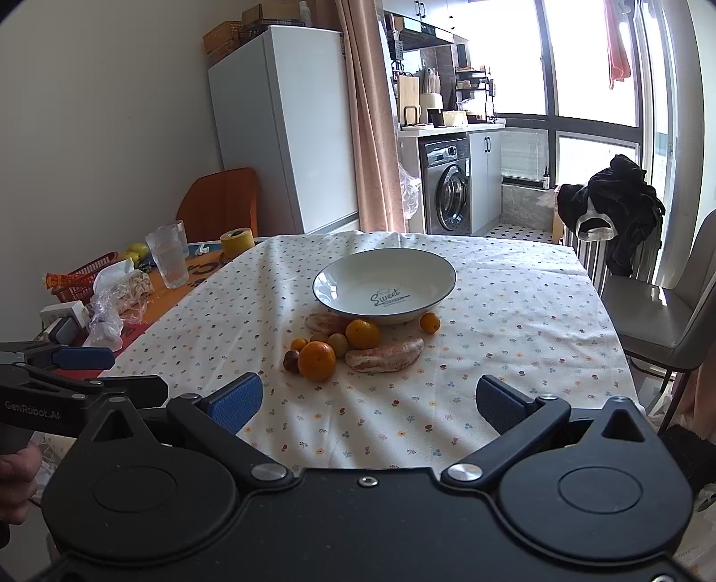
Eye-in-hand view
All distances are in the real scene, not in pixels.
A straight line from pixel <85, 329> to pixel <339, 47> would be 136.3 cm long.
Pixel <291, 99> and pixel <493, 203> are 207.1 cm apart.
The direct distance between pixel <141, 132> and pixel <517, 64> works out to 279.0 cm.
The photo places pixel <465, 145> at a depth of 203.6 cm.
